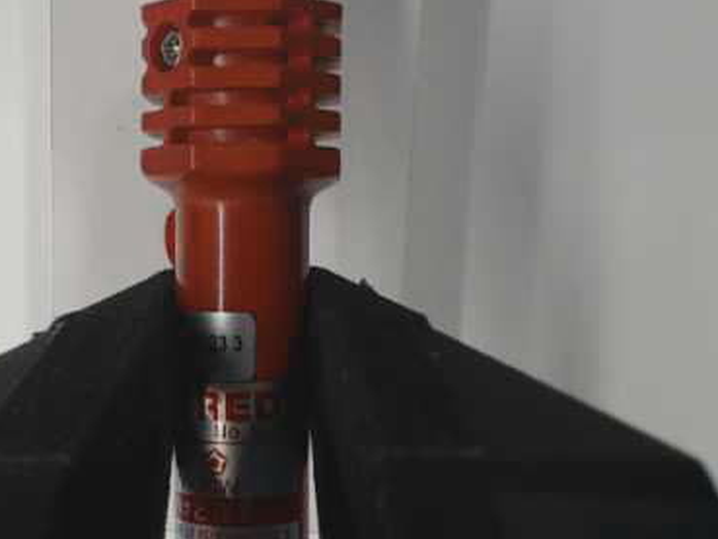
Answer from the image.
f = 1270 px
Looking through the camera, the soldering iron at [236, 168] is about 6 in away.
Ranking the spot at [294, 283] and the spot at [390, 436] by depth, the farther comes out as the spot at [294, 283].
The spot at [645, 234] lies at roughly 9 in from the camera.
